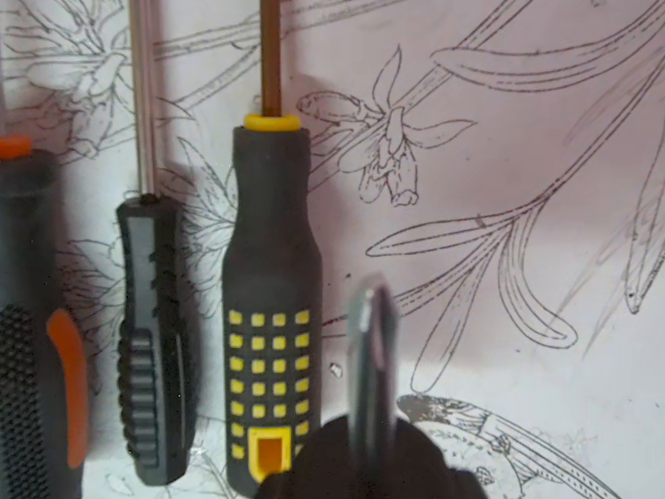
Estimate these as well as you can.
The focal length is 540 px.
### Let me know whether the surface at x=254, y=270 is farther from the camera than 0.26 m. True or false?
false

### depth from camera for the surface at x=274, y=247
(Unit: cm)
13.1 cm

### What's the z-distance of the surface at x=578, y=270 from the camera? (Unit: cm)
15.6 cm

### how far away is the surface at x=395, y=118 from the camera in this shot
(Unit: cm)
14.1 cm

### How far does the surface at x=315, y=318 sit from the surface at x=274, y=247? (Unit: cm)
2.0 cm

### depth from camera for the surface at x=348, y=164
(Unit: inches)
5.7 in

